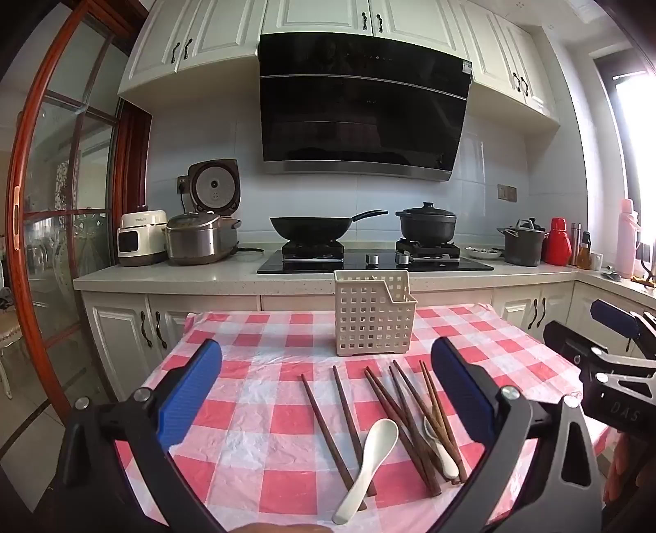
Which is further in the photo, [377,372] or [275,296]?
[275,296]

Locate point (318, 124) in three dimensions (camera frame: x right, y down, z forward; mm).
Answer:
(-36, -603, 928)

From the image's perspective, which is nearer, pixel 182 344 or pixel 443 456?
pixel 443 456

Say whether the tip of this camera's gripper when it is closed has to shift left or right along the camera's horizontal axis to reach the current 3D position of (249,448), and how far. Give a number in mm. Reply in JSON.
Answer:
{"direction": "left", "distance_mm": 91}

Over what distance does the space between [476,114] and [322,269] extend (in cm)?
132.4

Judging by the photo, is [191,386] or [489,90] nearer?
[191,386]

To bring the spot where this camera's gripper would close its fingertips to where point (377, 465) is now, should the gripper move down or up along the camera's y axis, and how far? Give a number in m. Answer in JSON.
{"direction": "down", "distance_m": 0.170}

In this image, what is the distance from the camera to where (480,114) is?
1077 mm

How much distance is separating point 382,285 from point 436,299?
14.04 inches

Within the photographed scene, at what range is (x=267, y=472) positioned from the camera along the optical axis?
0.660 ft

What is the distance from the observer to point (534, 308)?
0.752 meters

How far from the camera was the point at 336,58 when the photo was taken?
730 mm

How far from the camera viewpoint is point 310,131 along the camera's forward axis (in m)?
0.948

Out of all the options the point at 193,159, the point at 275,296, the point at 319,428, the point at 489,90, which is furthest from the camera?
the point at 193,159

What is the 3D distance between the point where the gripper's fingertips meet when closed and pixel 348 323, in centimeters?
31.5

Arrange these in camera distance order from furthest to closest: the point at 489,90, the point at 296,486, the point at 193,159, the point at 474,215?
1. the point at 474,215
2. the point at 193,159
3. the point at 489,90
4. the point at 296,486

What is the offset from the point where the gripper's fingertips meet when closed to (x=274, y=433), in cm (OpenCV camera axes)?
(-6.4, 16.8, 13.1)

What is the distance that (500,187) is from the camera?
4.017 ft

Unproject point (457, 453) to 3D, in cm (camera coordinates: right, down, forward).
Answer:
(14.8, 20.7, 20.1)

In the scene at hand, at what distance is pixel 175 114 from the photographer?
3.345 feet

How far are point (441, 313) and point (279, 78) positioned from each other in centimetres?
101.3

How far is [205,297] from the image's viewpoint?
650 mm

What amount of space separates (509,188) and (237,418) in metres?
1.733

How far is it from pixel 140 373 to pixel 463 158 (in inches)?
72.86

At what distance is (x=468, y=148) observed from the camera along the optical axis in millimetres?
1171

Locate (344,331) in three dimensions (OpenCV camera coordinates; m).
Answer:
(0.031, 0.109, 0.441)

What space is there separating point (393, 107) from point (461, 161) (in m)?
0.575
